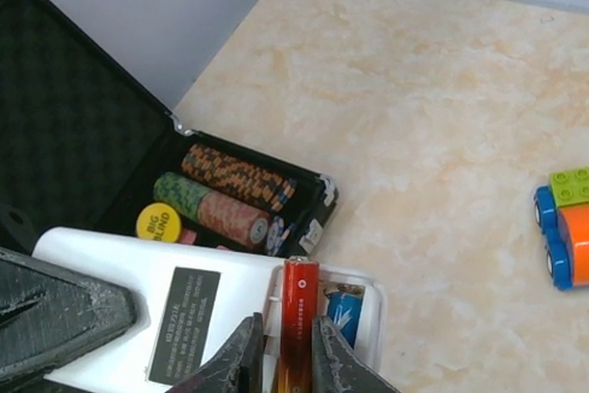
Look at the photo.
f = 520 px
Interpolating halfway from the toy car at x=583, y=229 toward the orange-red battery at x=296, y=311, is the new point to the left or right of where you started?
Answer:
Left
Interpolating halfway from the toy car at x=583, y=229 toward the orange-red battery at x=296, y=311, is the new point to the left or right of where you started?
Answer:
Left
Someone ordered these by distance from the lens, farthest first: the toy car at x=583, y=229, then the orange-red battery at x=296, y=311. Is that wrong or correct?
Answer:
Correct
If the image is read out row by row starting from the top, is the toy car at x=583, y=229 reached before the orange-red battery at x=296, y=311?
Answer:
Yes
